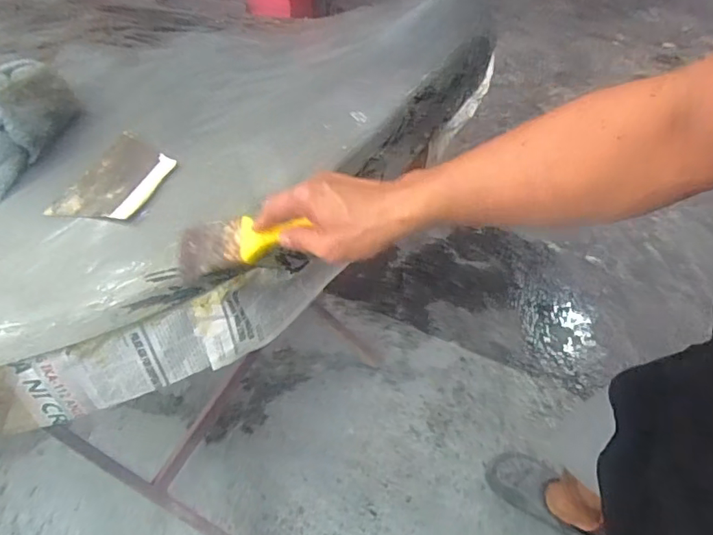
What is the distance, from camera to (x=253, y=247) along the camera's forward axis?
49.5 cm

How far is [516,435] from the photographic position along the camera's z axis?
4.254ft

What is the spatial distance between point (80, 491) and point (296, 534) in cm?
57.1

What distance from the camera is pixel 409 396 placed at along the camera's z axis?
1395mm

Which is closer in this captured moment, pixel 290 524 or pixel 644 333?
pixel 290 524

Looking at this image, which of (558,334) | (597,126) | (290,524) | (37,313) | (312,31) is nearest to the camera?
(597,126)

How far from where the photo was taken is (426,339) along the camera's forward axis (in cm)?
151.5

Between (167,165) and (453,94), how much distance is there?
1.534 ft

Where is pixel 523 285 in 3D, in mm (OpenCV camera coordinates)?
(518, 55, 1604)

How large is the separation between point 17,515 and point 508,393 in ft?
4.212

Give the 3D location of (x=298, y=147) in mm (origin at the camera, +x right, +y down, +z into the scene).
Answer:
(-71, -148, 638)

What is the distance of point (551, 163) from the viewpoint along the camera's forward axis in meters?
0.366

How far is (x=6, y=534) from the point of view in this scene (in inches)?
49.81

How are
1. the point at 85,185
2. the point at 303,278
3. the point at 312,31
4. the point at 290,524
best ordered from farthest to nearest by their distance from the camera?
the point at 290,524, the point at 312,31, the point at 303,278, the point at 85,185

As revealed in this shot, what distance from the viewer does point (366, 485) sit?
4.108 feet

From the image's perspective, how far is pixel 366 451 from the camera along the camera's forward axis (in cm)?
130.8

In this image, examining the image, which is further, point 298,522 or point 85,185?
point 298,522

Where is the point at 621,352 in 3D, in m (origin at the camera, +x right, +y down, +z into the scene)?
(0.731, 0.235, 1.429)

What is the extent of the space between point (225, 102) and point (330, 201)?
0.325m

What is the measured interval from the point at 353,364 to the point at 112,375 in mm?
961

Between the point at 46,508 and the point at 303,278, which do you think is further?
the point at 46,508

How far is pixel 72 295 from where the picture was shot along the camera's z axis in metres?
0.520

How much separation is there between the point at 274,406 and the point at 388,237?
1.077m
